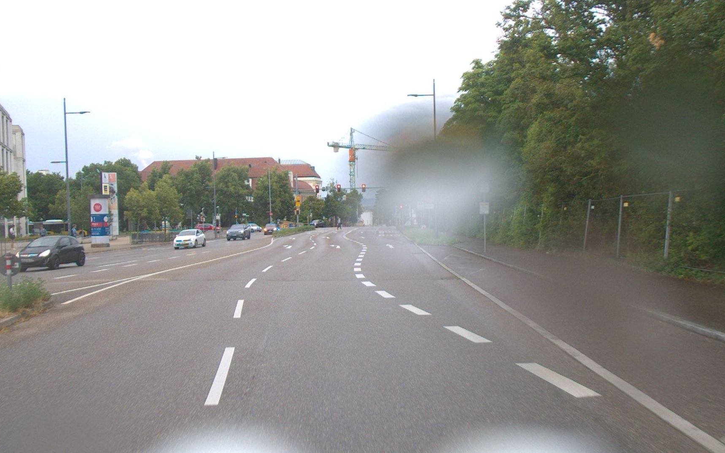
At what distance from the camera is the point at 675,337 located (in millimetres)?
8864

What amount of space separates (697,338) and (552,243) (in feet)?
62.4

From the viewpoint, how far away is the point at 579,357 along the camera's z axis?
783cm

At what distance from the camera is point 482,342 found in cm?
889

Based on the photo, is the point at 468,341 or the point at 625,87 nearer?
the point at 468,341

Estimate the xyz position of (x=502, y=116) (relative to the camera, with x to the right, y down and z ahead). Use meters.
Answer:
(9.04, -6.75, 43.82)

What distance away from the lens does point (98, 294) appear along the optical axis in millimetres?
15628

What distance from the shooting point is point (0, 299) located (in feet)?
38.2

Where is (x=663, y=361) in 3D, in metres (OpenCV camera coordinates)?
(3.29, 1.40, 7.42)

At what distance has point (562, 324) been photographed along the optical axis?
9.99 m

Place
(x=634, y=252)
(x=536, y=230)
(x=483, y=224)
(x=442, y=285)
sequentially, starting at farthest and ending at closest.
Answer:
(x=483, y=224), (x=536, y=230), (x=634, y=252), (x=442, y=285)

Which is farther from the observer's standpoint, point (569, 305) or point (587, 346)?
point (569, 305)

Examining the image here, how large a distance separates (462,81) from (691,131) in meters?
34.4

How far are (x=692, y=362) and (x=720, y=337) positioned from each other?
1648mm

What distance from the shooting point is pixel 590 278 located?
53.2 feet

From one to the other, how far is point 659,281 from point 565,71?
11.3m

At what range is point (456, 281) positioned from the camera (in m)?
18.5

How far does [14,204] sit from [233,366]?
128 feet

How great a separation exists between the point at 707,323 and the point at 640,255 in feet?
35.2

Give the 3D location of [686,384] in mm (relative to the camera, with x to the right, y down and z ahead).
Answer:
(3025, 1408, 6347)

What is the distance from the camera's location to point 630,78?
68.6 feet

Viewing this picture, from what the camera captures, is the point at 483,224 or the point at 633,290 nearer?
the point at 633,290

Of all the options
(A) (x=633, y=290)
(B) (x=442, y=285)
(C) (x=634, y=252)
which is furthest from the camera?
(C) (x=634, y=252)
